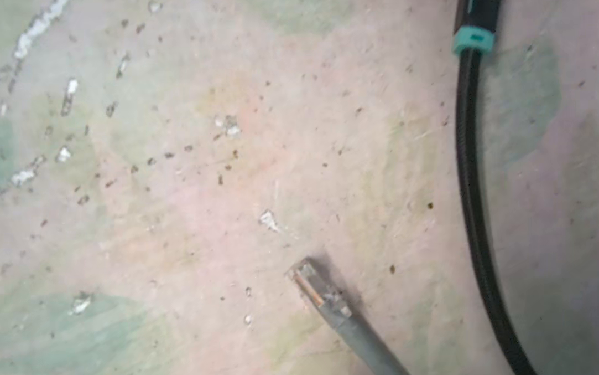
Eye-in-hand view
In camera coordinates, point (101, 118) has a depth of 5.2 in.
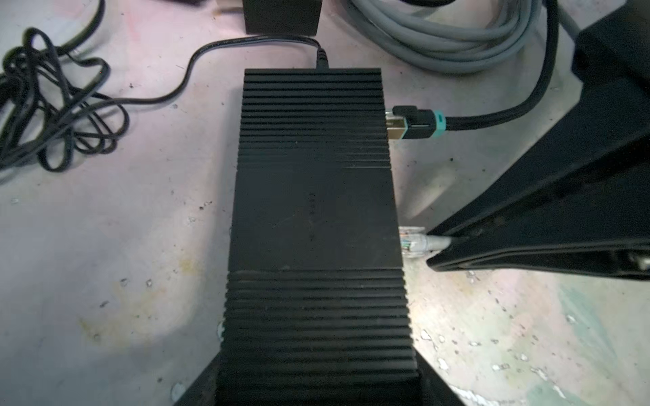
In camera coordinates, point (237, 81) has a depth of 5.7 in.
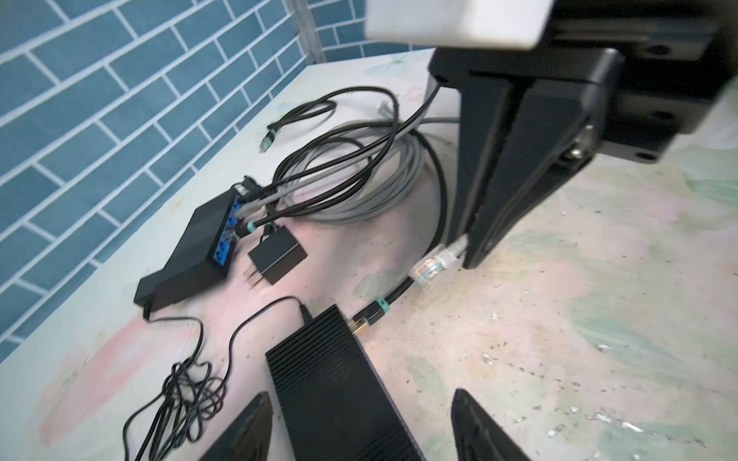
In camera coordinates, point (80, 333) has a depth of 12.7 in.
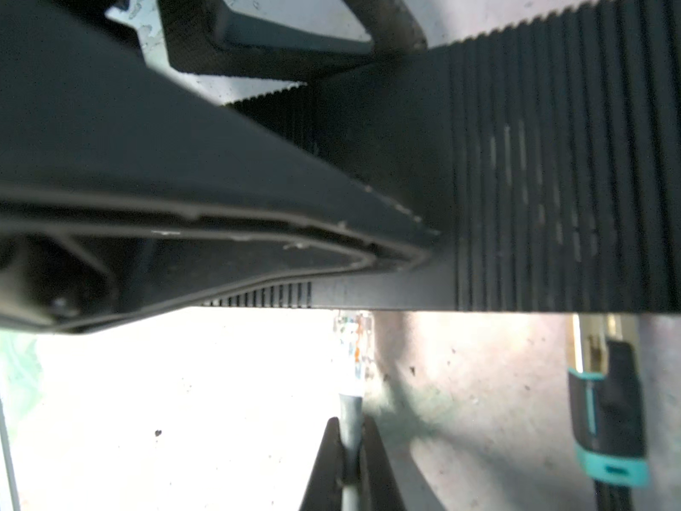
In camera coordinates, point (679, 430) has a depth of 2.7 in.
